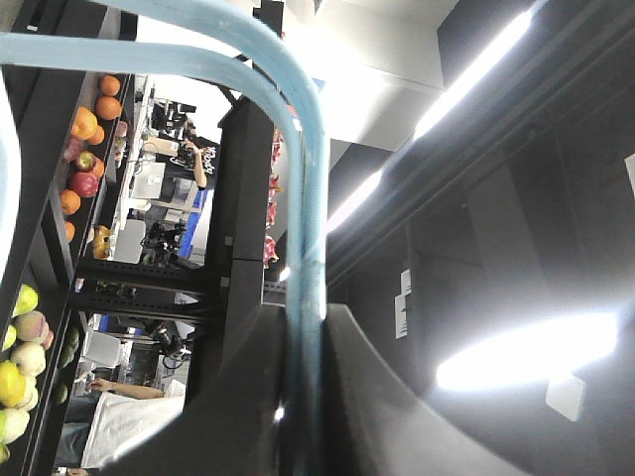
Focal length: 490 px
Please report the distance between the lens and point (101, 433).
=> Roughly 2.437m.
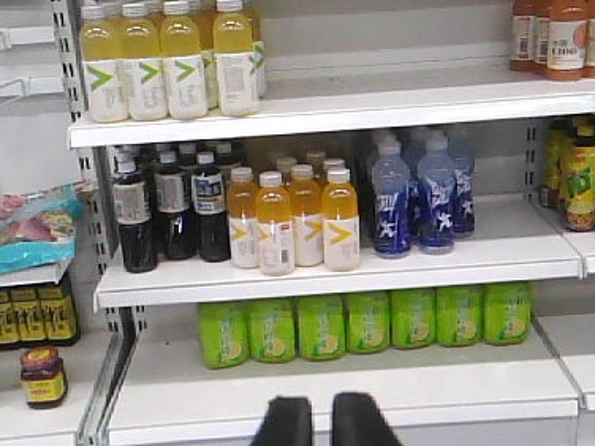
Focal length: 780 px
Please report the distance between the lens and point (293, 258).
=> Roughly 1.422m.
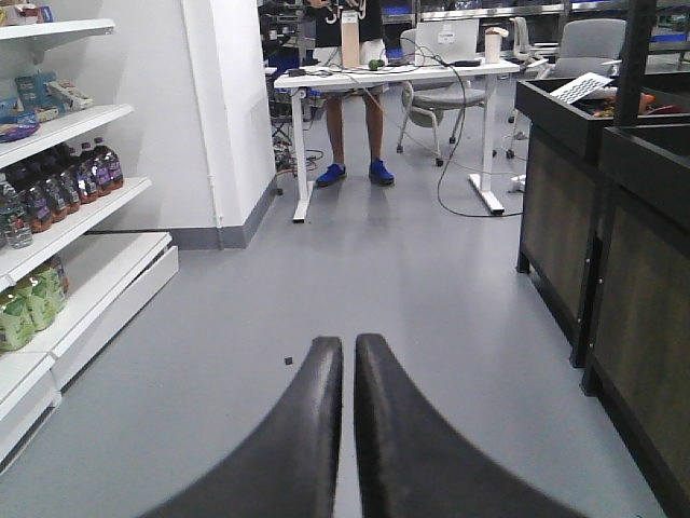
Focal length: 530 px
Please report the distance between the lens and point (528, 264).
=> Roughly 2.189m.
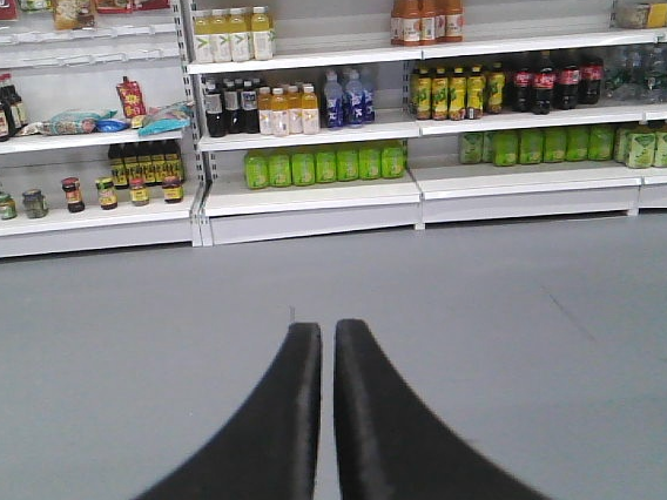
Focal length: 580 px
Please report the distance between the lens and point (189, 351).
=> Roughly 1.723m.
